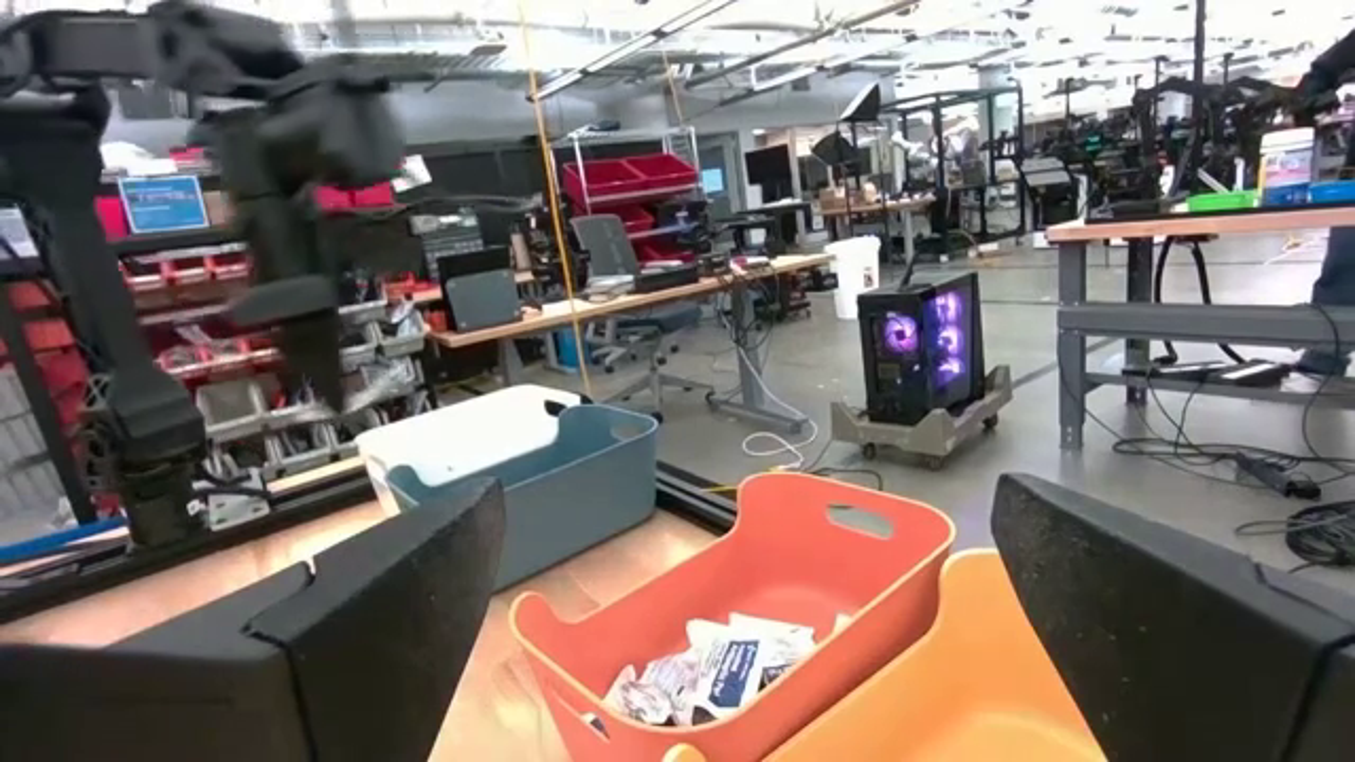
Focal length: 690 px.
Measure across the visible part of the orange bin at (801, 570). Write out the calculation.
Physical size ~ 21.5 cm
Edge pixels: (555, 720), (947, 519)
Size in pixels = sqrt((947 - 555)**2 + (720 - 519)**2) = 441 px
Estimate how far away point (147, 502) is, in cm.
62.1
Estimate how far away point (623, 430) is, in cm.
61.0
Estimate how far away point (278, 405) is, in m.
1.909
